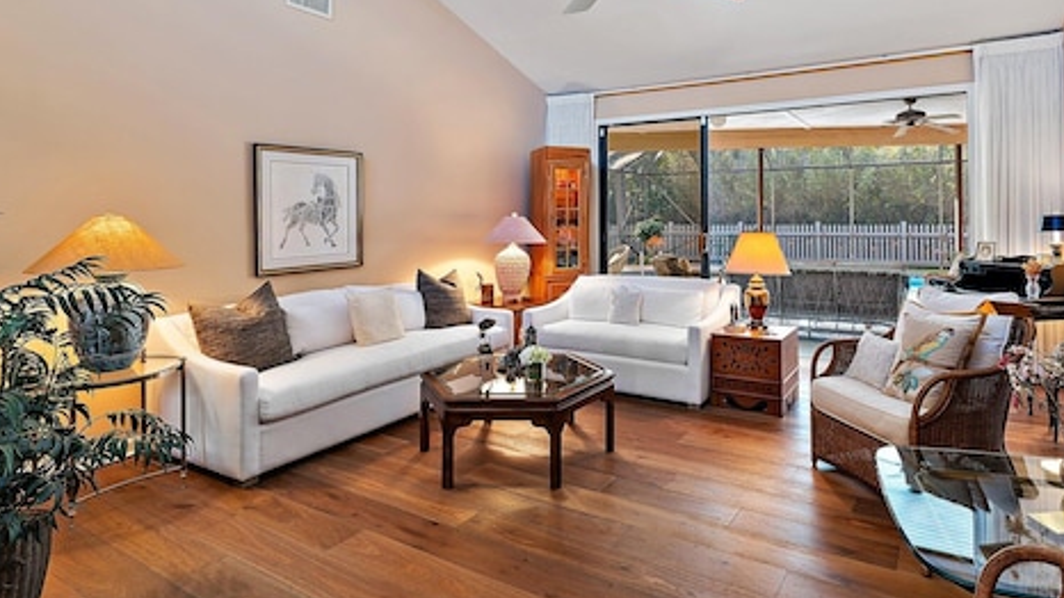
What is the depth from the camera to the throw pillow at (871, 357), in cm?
327.1
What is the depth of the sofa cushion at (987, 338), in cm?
287.4
